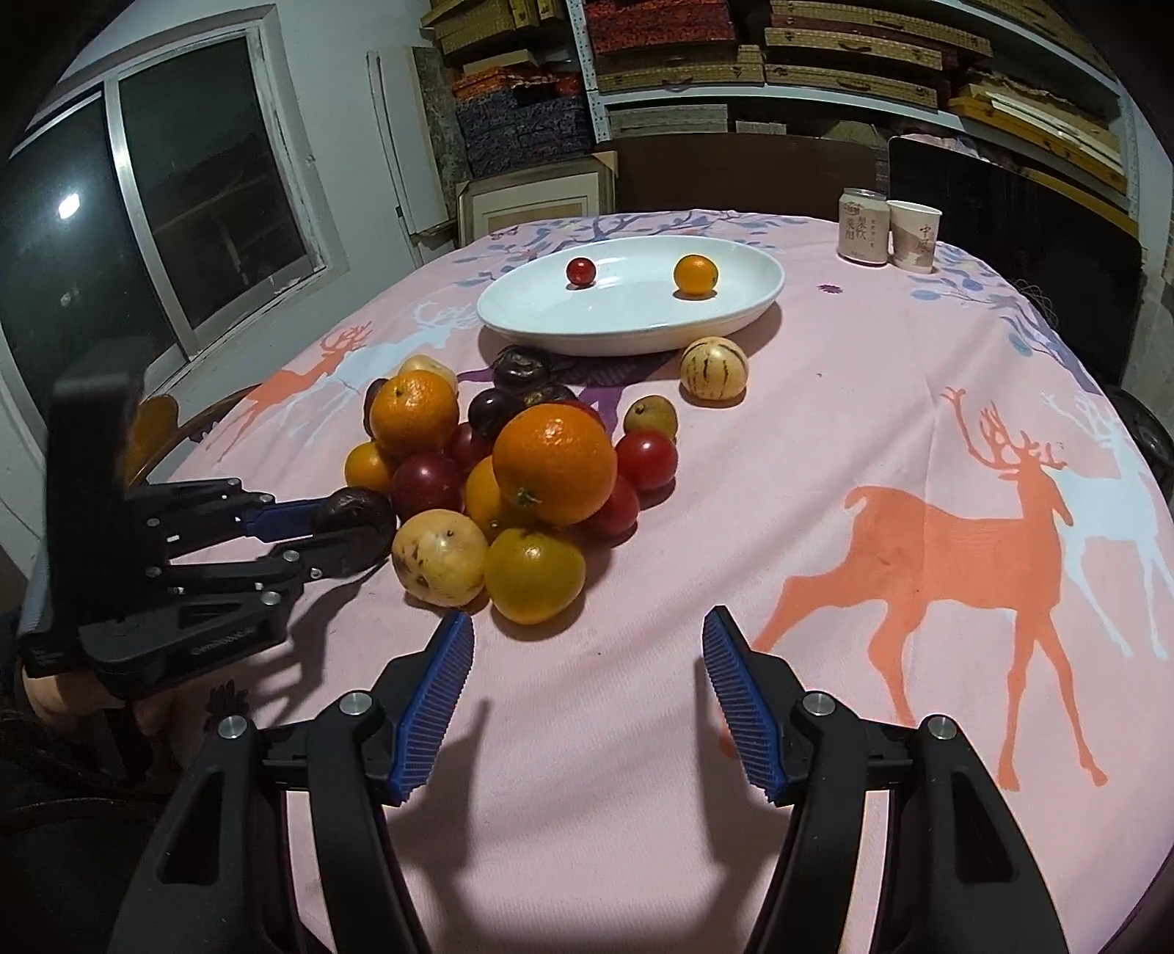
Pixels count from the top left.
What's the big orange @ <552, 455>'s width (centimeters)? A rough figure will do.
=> Best guess: 4 cm.
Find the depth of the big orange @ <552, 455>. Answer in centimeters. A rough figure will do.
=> Looks like 15 cm.
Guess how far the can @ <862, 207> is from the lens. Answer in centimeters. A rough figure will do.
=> Looks like 36 cm.
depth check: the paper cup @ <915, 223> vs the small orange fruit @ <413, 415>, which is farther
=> That would be the paper cup.
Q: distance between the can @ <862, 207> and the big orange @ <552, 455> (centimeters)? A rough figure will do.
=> About 50 cm.
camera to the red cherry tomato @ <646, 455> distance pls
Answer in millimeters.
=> Roughly 193 mm.
